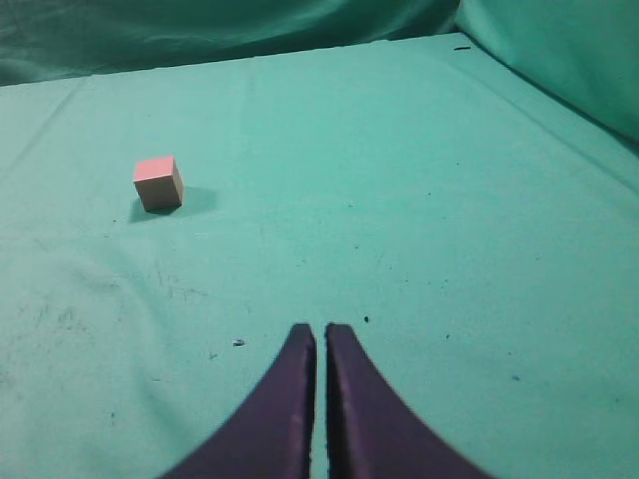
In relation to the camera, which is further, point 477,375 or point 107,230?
point 107,230

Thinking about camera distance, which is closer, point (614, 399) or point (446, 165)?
point (614, 399)

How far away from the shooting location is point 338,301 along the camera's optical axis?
294mm

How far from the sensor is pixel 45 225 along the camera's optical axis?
375mm

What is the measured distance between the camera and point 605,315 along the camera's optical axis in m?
0.268

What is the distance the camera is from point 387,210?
1.148ft

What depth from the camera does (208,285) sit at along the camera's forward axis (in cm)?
31.3

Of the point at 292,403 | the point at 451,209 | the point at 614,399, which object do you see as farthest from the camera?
the point at 451,209

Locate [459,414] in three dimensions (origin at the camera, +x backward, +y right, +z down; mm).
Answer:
(-237, 66, 93)

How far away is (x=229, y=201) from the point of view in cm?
37.5

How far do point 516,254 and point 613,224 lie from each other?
69 mm

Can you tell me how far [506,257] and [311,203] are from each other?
5.55 inches

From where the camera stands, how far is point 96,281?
0.324m

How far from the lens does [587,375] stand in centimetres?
24.5

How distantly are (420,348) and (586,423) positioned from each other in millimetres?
82

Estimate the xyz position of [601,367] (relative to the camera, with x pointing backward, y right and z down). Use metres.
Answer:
(-0.247, 0.140, 0.073)

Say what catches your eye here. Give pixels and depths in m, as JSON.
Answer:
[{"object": "cube block", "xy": [159, 183], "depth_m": 0.357}]

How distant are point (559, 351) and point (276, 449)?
23.1 cm
